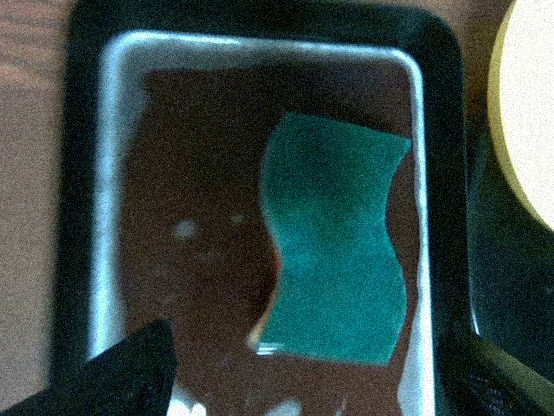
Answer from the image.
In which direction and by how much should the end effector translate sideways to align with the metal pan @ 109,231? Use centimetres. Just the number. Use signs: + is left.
9.9
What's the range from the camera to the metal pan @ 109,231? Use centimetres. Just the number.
18.6
